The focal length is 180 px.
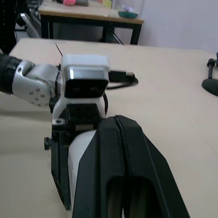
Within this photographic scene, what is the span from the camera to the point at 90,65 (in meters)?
0.16

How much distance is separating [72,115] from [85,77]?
0.150 feet

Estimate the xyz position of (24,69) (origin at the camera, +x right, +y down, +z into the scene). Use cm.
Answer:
(-11.8, -5.5, 24.0)

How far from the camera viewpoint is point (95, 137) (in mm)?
72

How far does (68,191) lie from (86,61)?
109mm

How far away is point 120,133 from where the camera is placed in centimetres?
7.2

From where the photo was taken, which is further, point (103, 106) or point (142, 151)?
point (103, 106)

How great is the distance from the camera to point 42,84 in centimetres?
23.3

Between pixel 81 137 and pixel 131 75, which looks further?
pixel 131 75

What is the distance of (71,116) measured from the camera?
0.18 m

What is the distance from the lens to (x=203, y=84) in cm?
49.5

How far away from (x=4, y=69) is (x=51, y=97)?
76mm

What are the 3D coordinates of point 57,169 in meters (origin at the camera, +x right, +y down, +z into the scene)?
(-0.044, 0.052, 0.151)

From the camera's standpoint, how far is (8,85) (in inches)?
9.52

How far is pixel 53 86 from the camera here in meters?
0.24

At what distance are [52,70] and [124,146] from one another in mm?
215

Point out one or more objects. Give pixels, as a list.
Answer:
- case (80, 156)

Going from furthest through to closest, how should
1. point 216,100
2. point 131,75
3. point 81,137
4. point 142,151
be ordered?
point 216,100, point 131,75, point 81,137, point 142,151
